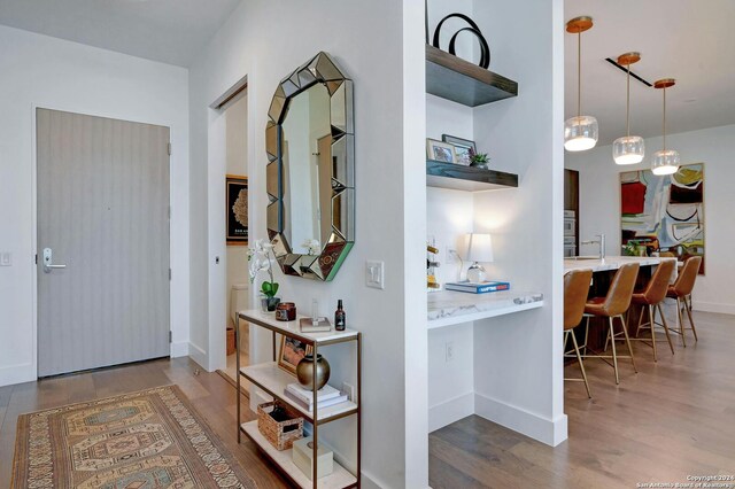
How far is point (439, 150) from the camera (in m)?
2.391
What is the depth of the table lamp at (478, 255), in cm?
248.4
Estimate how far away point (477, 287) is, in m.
2.410
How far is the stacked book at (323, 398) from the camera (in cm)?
188.4
